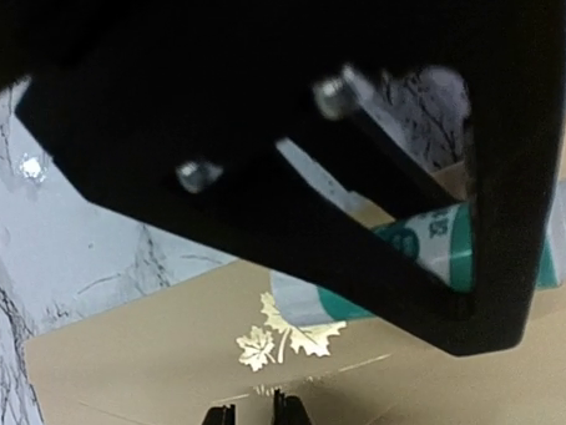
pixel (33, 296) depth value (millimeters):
152
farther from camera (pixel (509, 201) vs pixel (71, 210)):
pixel (71, 210)
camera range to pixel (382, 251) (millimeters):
66
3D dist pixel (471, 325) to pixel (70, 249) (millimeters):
137
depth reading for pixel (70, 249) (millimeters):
147
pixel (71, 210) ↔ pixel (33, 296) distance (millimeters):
41
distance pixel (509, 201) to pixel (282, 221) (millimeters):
30
